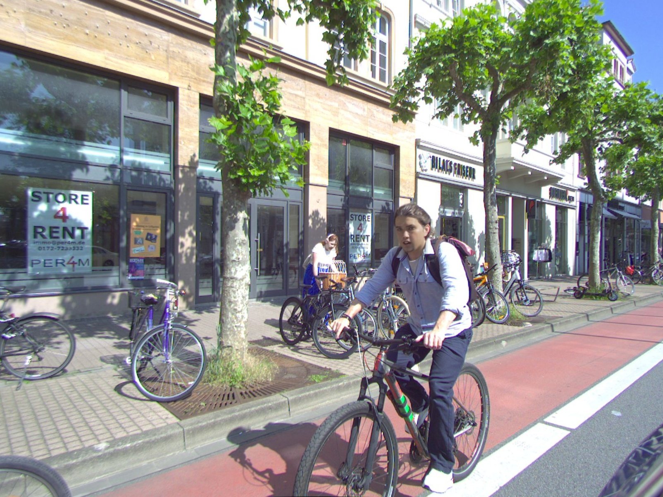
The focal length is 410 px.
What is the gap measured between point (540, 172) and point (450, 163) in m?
6.76

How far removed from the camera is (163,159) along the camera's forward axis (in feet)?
28.2

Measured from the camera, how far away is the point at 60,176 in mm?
7288

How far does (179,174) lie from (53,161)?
87.3 inches

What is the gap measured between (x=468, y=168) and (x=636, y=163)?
9.21 meters

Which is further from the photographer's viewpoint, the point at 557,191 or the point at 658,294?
the point at 557,191

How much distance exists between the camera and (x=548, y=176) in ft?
68.7

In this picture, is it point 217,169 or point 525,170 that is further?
point 525,170

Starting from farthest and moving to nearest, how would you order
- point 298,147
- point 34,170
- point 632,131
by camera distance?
1. point 632,131
2. point 34,170
3. point 298,147

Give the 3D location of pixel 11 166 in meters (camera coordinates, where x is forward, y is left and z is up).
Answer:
(6.83, 5.46, 1.35)

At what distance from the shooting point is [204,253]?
1774cm

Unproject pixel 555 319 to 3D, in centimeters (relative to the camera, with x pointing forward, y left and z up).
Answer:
(838, -446, -137)

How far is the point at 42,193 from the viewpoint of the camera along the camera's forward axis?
7.14 m

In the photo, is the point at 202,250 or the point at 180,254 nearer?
the point at 180,254

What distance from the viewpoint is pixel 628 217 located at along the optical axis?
32.5 meters

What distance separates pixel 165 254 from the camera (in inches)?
340

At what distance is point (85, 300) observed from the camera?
7.55 meters

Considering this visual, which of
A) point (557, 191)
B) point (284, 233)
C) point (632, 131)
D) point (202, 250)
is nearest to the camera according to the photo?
point (284, 233)

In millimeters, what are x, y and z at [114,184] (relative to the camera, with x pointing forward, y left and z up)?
(7999, 4297, 1218)

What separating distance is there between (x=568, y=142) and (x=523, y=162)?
250 centimetres

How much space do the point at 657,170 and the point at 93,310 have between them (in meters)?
20.8

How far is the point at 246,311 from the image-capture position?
884cm

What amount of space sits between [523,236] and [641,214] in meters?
18.0
